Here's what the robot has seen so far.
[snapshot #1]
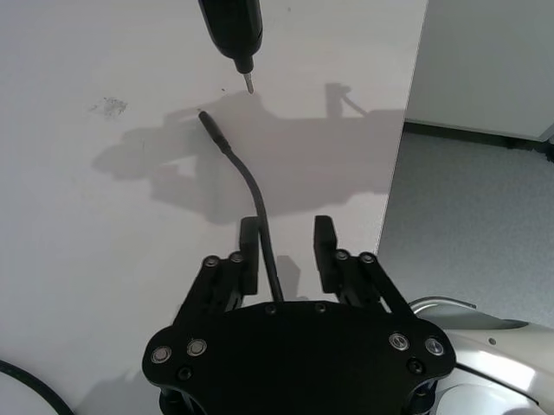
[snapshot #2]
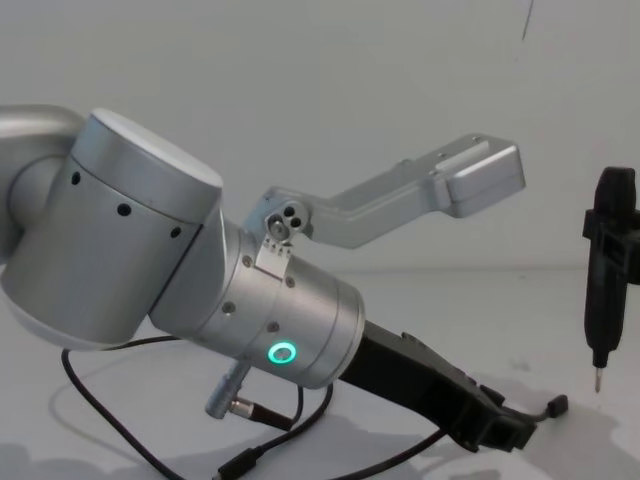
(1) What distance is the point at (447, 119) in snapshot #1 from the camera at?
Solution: 104.4 centimeters
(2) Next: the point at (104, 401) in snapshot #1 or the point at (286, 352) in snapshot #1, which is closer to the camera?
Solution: The point at (286, 352) in snapshot #1
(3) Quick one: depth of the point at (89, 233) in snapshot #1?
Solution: 20.5 centimeters
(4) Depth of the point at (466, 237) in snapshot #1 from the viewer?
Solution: 99.7 centimeters
